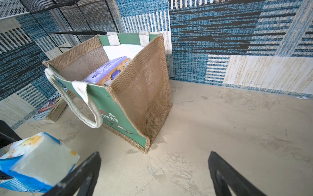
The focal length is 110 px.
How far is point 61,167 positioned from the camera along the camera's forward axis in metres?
0.215

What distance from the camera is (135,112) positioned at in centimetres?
24.4

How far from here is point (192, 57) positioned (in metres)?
0.439

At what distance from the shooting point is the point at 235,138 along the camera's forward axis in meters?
0.297

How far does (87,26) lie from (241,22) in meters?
0.665

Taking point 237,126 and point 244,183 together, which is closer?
point 244,183

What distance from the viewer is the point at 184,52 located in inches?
17.46

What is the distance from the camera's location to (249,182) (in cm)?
6.4

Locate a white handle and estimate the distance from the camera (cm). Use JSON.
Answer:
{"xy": [95, 112], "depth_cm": 21.4}

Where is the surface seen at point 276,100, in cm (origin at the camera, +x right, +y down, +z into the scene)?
(38.2, 1.1, 34.3)

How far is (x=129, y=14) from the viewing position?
1.456 feet

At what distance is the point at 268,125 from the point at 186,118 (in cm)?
21.5

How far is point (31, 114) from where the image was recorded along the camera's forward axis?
1.934 feet

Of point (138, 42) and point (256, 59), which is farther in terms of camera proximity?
point (256, 59)

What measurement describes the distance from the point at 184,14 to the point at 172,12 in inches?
1.75

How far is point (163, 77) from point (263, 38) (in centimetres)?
30.6

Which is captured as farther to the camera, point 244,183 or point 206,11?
point 206,11

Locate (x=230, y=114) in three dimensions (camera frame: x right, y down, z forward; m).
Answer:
(0.237, 0.052, 0.342)
